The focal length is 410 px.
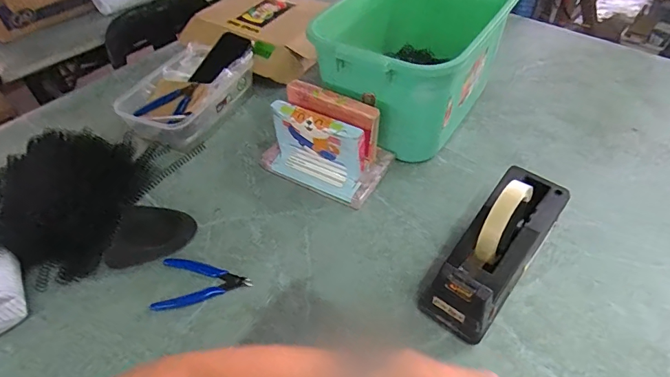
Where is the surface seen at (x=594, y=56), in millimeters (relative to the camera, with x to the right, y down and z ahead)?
(550, -281, 879)

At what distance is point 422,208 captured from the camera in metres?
0.608

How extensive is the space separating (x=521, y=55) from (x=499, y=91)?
172 mm

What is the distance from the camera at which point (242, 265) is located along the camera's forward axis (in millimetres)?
569

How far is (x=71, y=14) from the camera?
1.720 metres

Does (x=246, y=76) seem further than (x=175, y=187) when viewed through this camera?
Yes

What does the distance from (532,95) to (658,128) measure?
208 mm

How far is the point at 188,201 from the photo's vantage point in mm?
663

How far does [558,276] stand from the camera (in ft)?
1.720

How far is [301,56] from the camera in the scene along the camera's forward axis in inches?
33.82

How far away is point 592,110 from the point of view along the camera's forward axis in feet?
2.431

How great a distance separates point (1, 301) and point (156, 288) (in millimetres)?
169

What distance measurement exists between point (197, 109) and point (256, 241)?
0.932 feet

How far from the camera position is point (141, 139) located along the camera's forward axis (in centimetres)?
75.9

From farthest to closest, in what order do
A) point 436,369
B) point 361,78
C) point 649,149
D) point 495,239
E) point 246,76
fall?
point 246,76, point 649,149, point 361,78, point 495,239, point 436,369

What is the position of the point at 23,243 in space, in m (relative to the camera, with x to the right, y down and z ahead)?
(-0.412, 0.073, 0.549)

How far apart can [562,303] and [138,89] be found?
30.21 inches

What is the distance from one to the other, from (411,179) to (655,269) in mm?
331

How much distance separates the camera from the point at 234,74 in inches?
30.93

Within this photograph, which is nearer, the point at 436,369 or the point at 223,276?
the point at 436,369

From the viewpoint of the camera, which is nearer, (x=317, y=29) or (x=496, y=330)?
(x=496, y=330)

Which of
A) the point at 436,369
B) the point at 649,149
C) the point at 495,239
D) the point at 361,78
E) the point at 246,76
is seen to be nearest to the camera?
the point at 436,369

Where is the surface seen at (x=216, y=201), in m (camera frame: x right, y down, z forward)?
(-0.187, 0.021, 0.652)
